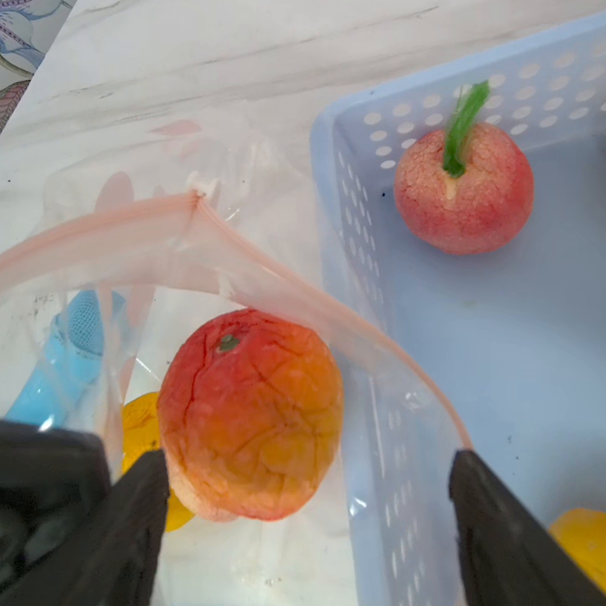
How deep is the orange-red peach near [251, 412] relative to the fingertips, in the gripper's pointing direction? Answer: ~2.7 cm
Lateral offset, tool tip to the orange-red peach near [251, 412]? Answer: left: 1.7 cm
